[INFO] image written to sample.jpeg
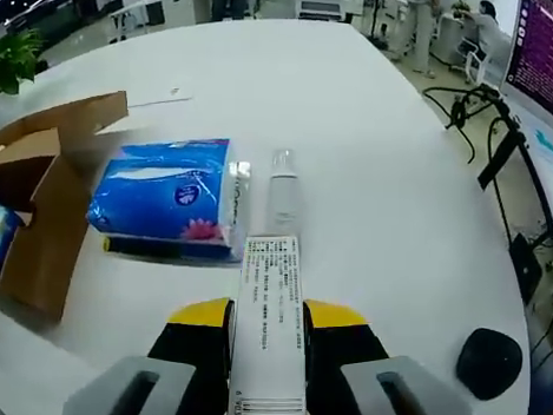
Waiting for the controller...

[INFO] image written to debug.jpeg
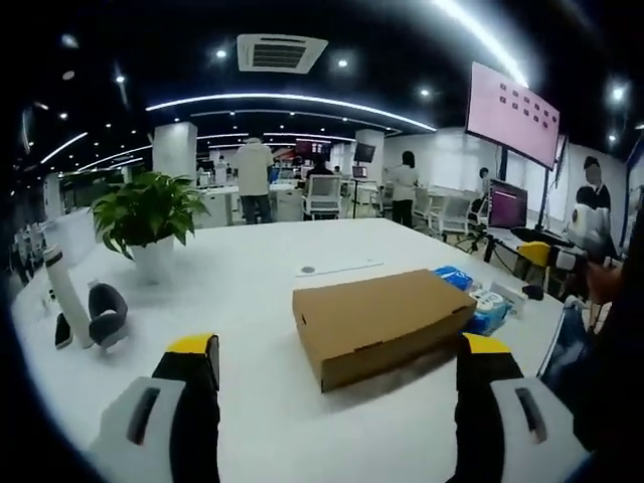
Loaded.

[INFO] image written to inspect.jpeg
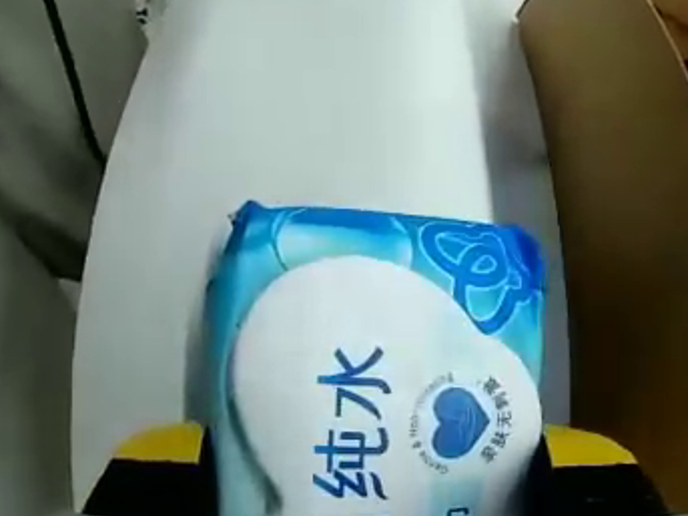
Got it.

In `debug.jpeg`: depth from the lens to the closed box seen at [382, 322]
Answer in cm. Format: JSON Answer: {"result_cm": 28}
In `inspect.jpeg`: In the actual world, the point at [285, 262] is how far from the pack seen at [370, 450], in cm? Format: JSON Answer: {"result_cm": 5}
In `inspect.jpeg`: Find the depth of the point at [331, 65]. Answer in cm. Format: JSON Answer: {"result_cm": 18}
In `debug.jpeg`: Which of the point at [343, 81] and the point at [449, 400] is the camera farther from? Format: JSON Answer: {"result": "point at [343, 81]"}
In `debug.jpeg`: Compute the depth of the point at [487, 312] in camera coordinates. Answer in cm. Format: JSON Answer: {"result_cm": 34}
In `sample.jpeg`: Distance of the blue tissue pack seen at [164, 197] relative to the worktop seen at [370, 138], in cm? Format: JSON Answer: {"result_cm": 28}
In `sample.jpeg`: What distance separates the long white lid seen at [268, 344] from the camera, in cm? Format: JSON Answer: {"result_cm": 8}
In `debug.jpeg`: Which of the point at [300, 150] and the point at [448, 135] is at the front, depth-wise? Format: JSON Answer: {"result": "point at [300, 150]"}
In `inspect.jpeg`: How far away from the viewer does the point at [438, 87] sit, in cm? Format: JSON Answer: {"result_cm": 18}
